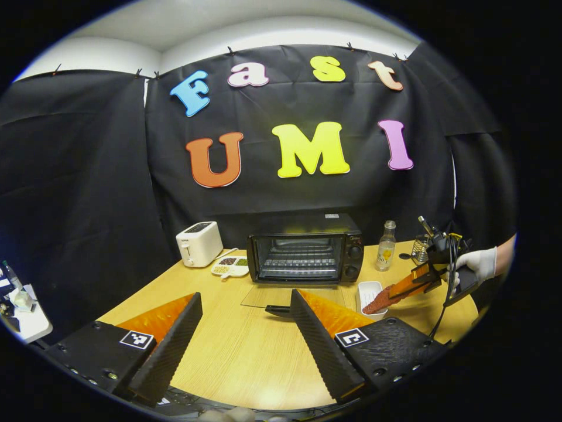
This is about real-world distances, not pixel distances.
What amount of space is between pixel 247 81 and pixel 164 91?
51.7 centimetres

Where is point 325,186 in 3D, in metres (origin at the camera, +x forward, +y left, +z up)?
(0.810, -0.199, 0.121)

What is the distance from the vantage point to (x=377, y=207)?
79.7 cm

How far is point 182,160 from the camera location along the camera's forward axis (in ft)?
2.668

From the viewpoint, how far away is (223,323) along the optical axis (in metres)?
0.360

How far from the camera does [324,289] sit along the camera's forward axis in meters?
0.489

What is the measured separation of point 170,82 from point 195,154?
62.4cm

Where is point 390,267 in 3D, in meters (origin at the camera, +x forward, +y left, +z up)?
(0.539, -0.387, -0.211)

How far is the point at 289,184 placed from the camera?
0.825 meters

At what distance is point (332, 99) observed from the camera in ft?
2.413

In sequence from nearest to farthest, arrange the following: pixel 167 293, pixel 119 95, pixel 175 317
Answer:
1. pixel 175 317
2. pixel 167 293
3. pixel 119 95

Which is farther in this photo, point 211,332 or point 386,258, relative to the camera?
point 386,258

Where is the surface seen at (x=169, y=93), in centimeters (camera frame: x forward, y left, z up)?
(74.5, 60.7, 80.7)

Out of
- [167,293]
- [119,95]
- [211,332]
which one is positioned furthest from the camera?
[119,95]

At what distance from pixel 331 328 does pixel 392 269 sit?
0.583 meters

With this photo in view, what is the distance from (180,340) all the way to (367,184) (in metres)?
0.875

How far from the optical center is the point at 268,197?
33.04 inches

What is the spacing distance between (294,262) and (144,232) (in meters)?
0.753

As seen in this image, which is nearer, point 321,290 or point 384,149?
point 321,290

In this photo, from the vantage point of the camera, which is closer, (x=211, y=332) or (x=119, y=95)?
(x=211, y=332)

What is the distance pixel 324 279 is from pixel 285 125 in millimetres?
727

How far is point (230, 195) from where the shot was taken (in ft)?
2.776

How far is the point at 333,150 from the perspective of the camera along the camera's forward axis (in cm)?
78.7
